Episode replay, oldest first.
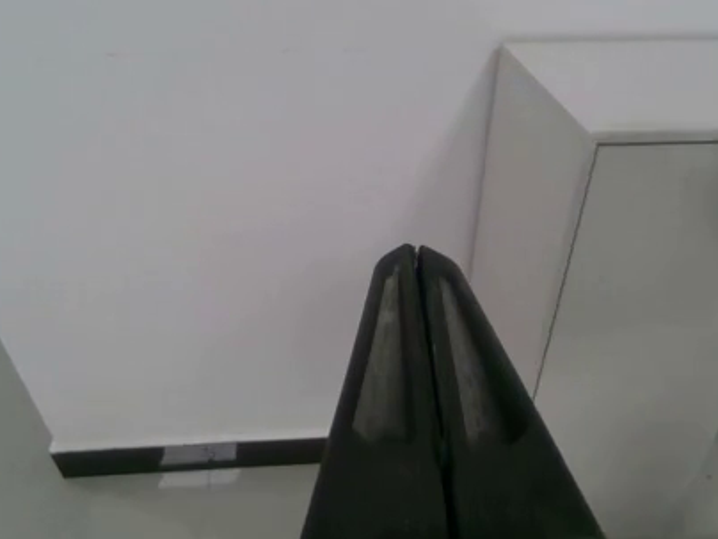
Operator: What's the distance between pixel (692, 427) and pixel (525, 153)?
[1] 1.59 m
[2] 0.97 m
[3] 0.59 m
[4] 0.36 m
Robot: [4]
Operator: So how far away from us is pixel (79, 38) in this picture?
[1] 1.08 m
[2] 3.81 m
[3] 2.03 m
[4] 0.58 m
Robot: [4]
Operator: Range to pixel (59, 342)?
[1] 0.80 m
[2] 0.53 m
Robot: [1]
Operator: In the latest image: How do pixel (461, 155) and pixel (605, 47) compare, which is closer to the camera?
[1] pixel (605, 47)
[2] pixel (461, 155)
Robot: [1]
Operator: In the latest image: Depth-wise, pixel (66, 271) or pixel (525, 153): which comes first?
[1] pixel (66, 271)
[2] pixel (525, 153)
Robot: [2]
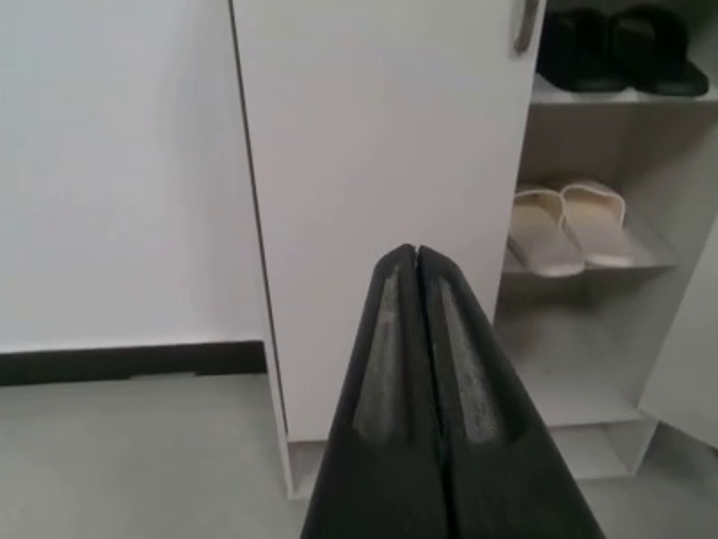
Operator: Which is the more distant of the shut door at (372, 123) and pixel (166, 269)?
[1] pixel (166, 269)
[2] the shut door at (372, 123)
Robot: [1]
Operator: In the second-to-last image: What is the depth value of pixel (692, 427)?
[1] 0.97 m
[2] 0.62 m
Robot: [2]
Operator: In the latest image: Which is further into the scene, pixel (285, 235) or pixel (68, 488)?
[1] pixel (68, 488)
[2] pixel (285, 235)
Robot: [1]
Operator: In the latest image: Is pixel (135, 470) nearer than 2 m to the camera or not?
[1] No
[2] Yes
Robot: [2]
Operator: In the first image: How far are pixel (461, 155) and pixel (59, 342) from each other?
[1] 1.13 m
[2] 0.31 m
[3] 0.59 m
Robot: [3]
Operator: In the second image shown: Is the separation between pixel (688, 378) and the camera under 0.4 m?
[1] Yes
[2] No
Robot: [2]
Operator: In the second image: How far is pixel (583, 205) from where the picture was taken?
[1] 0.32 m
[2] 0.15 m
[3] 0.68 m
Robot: [3]
